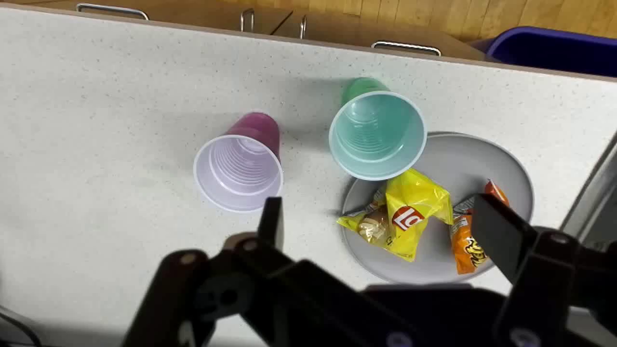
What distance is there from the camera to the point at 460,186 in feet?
1.603

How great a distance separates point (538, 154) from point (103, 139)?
581mm

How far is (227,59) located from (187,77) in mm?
57

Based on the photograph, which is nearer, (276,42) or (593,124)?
(276,42)

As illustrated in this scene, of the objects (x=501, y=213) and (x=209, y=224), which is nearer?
(x=501, y=213)

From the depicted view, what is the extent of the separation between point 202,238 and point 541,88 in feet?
1.674

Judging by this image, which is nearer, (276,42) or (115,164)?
(276,42)

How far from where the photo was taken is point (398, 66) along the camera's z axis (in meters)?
0.417

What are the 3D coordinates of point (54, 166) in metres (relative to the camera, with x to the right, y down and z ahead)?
(-0.366, -0.005, 0.500)

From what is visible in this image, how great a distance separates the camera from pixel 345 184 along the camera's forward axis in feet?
1.632

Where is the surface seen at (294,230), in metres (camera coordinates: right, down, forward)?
(-0.026, 0.093, 0.539)

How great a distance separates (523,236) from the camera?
12.0 cm

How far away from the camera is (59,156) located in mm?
493

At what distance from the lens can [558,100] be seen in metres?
0.429

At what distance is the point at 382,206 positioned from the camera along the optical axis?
0.470m

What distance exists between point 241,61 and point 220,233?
268 mm

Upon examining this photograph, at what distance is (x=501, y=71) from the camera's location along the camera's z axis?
415 millimetres

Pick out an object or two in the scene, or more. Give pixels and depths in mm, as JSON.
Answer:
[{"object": "yellow snack bag", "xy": [424, 193], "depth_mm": 422}, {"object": "orange snack bag", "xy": [464, 251], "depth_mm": 464}, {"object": "blue bin", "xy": [554, 51], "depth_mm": 799}, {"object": "grey plate", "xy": [463, 149], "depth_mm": 461}, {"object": "magenta cup", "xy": [241, 176], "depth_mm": 425}, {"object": "green cup", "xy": [375, 137], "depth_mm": 412}]
